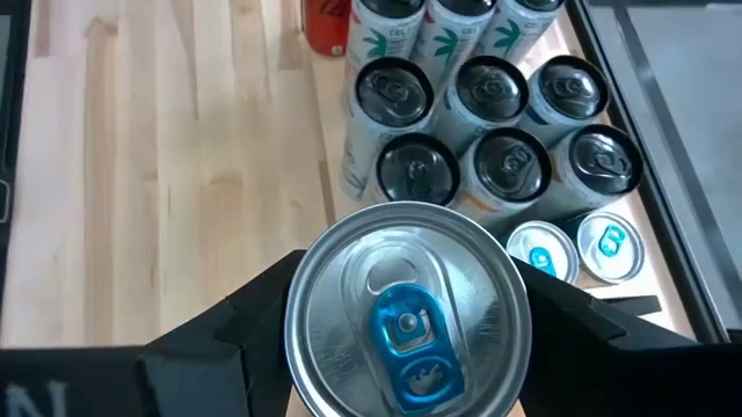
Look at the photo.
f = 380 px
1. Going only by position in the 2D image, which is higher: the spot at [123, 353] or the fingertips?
In the 2D image, the fingertips appear higher than the spot at [123, 353].
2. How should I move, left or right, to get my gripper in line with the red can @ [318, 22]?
Measured against the claw, the red can @ [318, 22] lies left.
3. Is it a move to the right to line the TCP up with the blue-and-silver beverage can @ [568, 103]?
yes
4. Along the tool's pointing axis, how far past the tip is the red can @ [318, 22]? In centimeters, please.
The remaining forward travel before the fingers are even with the red can @ [318, 22] is 33.7 centimeters.
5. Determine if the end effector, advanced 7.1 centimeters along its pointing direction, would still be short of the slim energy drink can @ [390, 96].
yes
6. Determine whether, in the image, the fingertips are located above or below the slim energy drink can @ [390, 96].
In the image, the fingertips are below the slim energy drink can @ [390, 96].
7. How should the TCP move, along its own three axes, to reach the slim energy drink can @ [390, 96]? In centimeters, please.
Measured from the fingertips in the end effector's frame, the slim energy drink can @ [390, 96] lies 0.4 centimeters right, 3.7 centimeters up and 16.2 centimeters forward.
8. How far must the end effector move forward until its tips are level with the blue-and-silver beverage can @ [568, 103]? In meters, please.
To be level with the blue-and-silver beverage can @ [568, 103], the gripper must still advance 0.180 meters.
